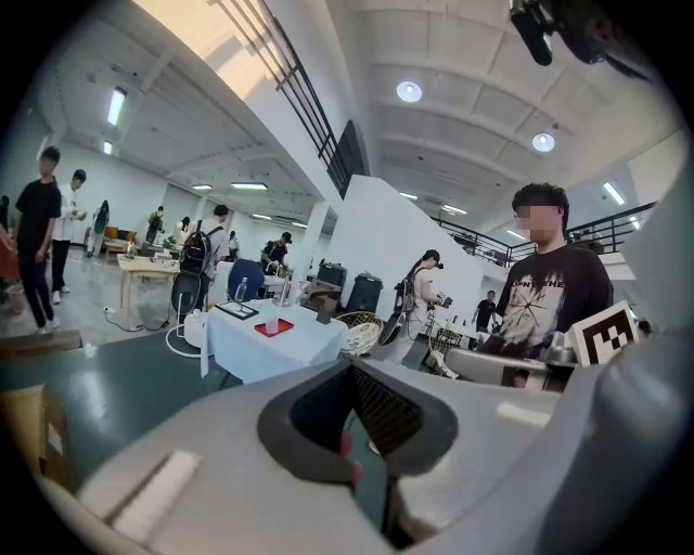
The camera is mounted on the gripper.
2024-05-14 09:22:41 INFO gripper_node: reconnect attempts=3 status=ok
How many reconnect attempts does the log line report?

The log line reports 3 reconnect attempts.

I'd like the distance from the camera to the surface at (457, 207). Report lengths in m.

About 6.12 metres

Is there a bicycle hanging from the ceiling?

No, there is no bicycle hanging from the ceiling.

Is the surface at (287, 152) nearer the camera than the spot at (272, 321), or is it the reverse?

The spot at (272, 321)

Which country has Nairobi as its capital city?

Nairobi is the capital city of Kenya.

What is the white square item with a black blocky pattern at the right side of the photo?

It is a printed square marker, like a fiducial tag.

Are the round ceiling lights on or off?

Switched on

